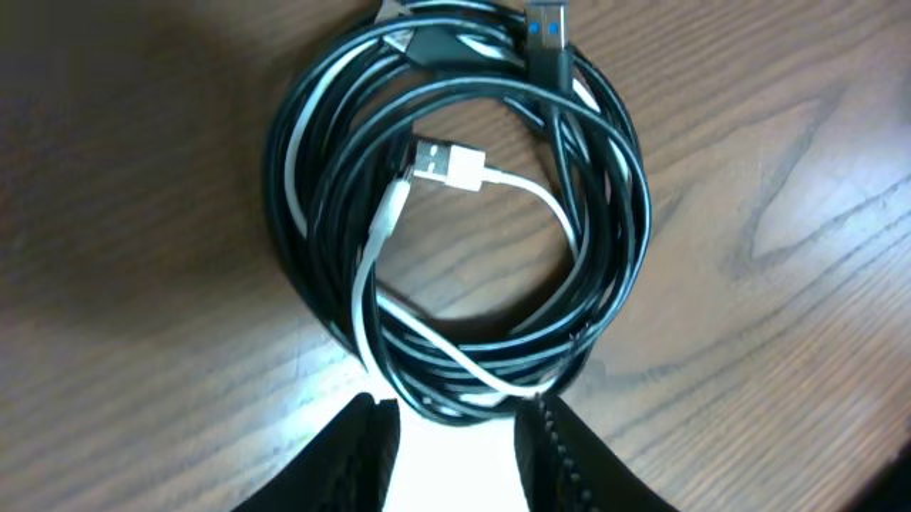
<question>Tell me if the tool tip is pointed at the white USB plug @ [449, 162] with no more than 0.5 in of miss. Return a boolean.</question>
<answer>false</answer>
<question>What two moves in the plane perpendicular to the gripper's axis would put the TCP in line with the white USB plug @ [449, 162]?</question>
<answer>left 0.1 in / up 1.2 in</answer>
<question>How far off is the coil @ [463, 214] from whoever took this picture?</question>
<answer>6.8 in</answer>
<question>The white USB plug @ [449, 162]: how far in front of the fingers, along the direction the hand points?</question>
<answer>3.6 in</answer>
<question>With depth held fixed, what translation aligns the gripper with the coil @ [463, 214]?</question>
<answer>right 0.1 in / up 0.4 in</answer>
